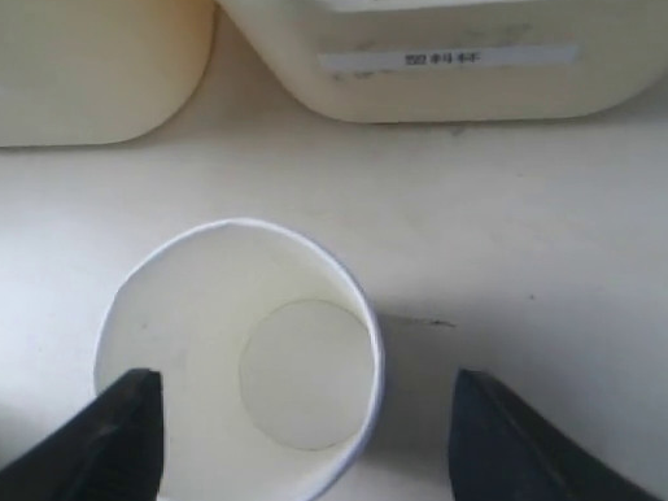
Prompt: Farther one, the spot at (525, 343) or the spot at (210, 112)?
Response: spot at (210, 112)

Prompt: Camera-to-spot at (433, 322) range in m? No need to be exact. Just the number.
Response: 0.23

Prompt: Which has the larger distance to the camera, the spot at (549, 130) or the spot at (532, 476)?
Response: spot at (549, 130)

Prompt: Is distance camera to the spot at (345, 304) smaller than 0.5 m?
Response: Yes

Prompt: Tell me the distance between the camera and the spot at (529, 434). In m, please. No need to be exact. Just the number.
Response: 0.09

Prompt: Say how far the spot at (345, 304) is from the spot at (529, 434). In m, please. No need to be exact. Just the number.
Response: 0.14

